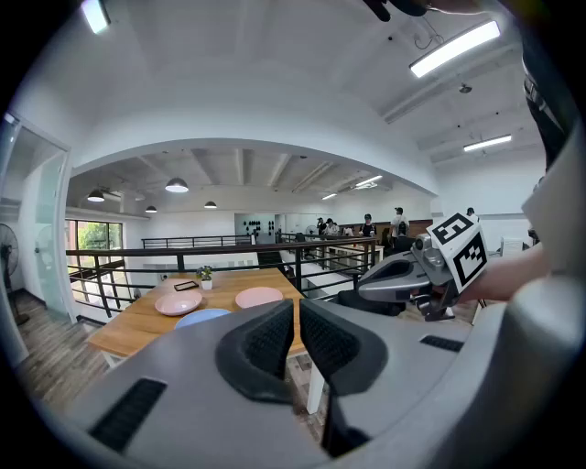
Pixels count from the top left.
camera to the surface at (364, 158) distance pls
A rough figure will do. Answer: The z-distance from the camera to the surface at (364, 158) is 1.8 metres.
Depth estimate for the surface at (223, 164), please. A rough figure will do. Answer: In this image, the depth of the surface at (223, 164) is roughly 4.4 metres.
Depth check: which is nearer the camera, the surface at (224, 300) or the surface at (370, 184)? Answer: In the depth comparison of the surface at (224, 300) and the surface at (370, 184), the closer one is the surface at (224, 300).
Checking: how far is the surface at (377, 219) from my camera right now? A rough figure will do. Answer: In this image, the depth of the surface at (377, 219) is roughly 5.1 metres.
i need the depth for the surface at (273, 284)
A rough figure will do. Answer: The surface at (273, 284) is at a depth of 0.9 metres.
